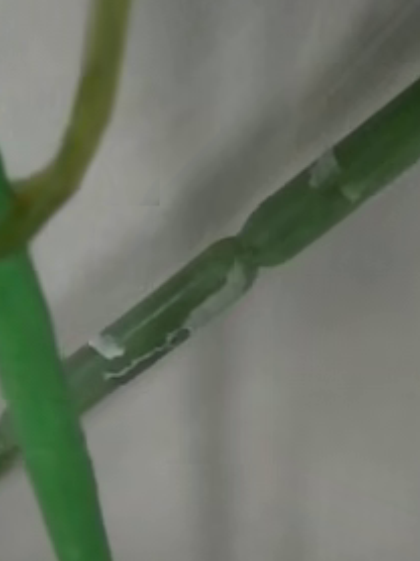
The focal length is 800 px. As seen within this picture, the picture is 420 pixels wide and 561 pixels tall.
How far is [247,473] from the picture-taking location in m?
0.096

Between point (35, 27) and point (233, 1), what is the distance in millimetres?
20

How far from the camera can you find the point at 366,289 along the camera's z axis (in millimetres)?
87

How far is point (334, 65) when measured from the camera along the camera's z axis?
0.080m

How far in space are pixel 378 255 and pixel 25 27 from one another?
0.043 m

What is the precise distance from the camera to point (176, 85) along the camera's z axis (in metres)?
0.082

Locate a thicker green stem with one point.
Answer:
(380,164)

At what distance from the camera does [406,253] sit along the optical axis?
8.5cm

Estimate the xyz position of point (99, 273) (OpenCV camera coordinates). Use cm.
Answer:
(-1.2, -0.1, 8.9)

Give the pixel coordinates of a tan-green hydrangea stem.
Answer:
(45, 436)

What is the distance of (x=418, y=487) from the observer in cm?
9.4

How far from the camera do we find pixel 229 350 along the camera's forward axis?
90mm

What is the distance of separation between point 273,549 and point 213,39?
6.2 cm

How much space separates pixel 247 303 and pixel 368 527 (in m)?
0.034

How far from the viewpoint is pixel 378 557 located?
3.87 inches

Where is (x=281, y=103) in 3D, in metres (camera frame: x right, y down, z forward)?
(0.007, -0.018, 0.082)
